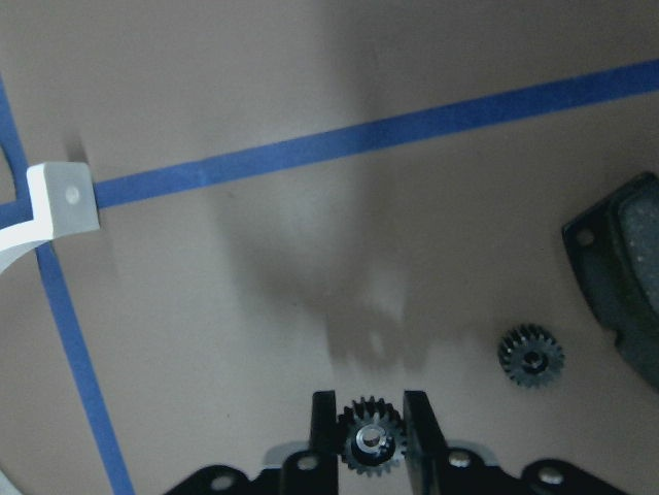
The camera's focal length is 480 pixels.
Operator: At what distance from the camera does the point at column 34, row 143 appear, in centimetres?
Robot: about 17.8 cm
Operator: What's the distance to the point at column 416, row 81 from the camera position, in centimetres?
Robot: about 16.4 cm
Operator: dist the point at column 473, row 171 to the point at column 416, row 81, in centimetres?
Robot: about 3.7 cm
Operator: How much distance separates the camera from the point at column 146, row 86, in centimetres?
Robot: about 17.1 cm
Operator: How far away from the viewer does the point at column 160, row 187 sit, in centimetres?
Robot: about 17.8 cm
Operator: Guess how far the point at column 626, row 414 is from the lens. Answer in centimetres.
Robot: about 18.4 cm
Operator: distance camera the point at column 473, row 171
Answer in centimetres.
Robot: about 16.9 cm
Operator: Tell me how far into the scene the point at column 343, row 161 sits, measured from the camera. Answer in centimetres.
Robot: about 17.1 cm
